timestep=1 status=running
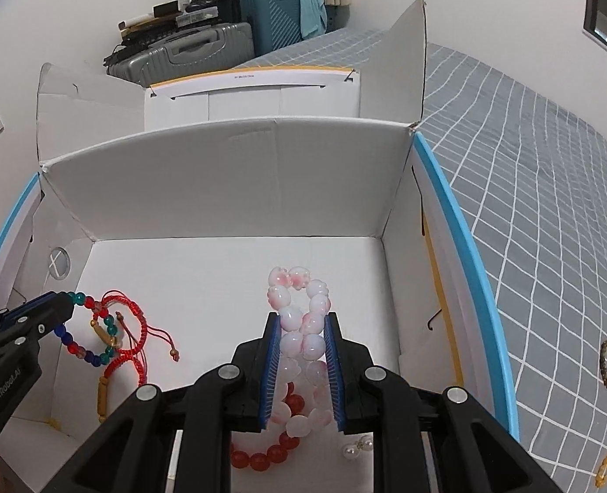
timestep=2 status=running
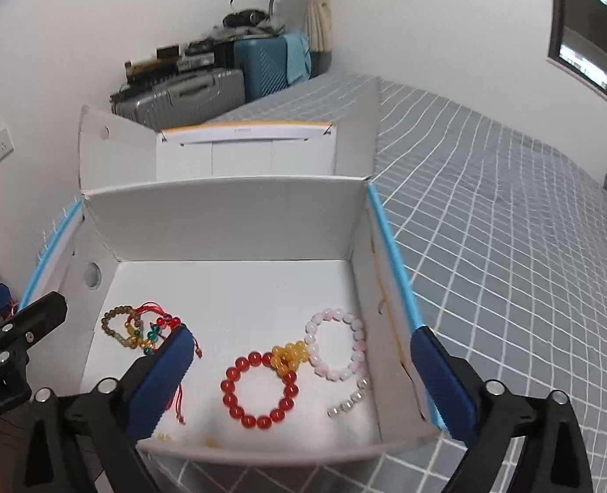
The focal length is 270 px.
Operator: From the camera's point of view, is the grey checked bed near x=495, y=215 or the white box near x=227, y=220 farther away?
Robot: grey checked bed
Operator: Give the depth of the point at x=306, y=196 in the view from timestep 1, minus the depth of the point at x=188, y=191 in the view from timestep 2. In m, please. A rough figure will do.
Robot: -0.04
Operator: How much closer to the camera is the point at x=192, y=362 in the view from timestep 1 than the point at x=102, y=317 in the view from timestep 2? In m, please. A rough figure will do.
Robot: 0.08
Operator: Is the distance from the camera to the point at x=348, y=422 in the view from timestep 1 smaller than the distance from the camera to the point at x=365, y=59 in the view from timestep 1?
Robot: Yes
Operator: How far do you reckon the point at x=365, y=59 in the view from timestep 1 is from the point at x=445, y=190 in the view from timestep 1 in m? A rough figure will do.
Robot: 0.78
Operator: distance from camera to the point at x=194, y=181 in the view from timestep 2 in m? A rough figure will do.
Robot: 0.25
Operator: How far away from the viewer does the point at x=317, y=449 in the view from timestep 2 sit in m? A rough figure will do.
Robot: 0.19
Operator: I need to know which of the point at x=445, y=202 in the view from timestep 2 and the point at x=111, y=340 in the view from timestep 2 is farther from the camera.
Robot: point at x=445, y=202 in the view from timestep 2
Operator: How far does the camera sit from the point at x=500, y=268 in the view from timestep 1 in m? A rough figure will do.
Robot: 0.23
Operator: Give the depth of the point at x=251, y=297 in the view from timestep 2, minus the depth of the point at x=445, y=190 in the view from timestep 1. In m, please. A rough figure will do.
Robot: 0.17
